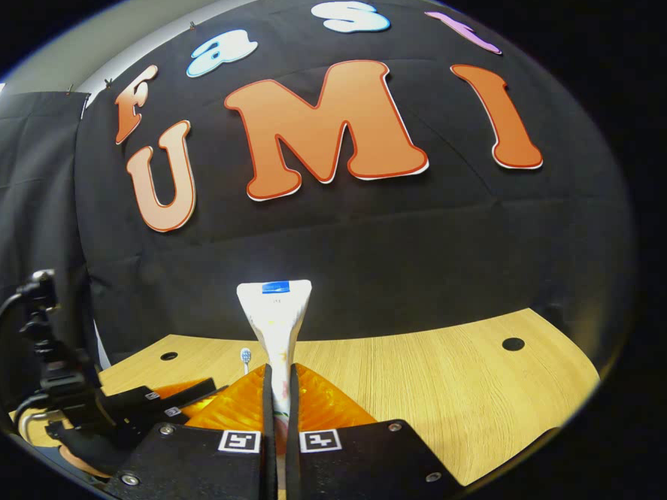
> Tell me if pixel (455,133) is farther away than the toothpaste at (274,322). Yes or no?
yes
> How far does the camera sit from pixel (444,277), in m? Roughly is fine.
The camera is 0.52 m from pixel (444,277).
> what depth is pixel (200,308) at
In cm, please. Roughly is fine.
61 cm, roughly.
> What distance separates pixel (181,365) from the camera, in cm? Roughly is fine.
Looks like 43 cm.
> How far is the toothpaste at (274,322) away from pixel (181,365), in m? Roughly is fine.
Roughly 0.52 m.
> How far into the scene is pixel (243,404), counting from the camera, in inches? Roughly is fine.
The camera is 3 in from pixel (243,404).
